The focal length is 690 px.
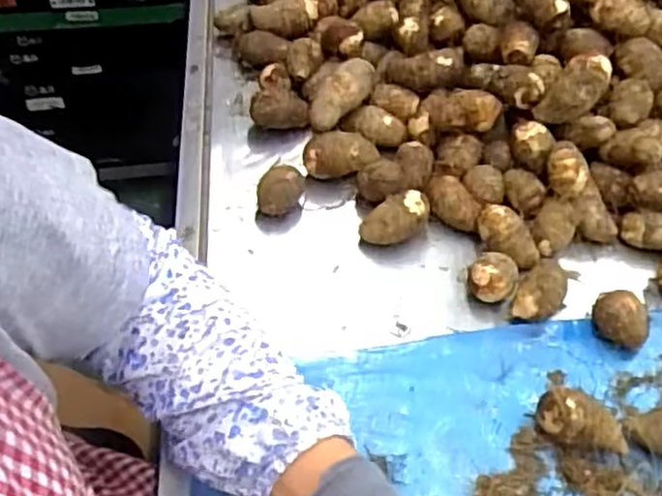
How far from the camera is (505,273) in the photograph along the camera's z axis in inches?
20.19

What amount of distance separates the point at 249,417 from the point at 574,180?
13.25 inches

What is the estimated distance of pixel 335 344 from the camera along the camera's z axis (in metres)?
0.51

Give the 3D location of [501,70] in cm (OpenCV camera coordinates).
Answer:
(14.6, -15.2, 59.2)

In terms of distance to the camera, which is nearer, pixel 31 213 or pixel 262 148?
pixel 31 213

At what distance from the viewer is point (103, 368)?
1.313ft

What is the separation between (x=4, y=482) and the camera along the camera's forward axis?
26.9 cm

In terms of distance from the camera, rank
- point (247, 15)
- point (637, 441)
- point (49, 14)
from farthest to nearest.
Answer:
point (49, 14) → point (247, 15) → point (637, 441)

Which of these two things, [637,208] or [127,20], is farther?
[127,20]

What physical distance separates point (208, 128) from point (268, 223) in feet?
0.42

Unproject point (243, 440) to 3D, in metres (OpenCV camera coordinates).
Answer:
(-0.044, 0.096, 0.346)

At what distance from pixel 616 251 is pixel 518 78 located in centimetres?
16.6

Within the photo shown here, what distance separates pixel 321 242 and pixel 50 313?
277 mm

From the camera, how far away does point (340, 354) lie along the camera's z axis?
0.50m

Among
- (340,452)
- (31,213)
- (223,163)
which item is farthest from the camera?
(223,163)

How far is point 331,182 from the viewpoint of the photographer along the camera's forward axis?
61.5 cm

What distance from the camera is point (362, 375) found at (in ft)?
1.58

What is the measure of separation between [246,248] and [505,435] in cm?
24.8

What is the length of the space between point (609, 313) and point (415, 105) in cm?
25.4

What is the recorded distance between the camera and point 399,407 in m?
0.47

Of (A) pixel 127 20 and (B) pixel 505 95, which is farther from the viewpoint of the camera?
(A) pixel 127 20

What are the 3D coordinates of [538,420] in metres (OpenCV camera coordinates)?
(0.137, 0.114, 0.459)

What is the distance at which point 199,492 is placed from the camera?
1.401 ft
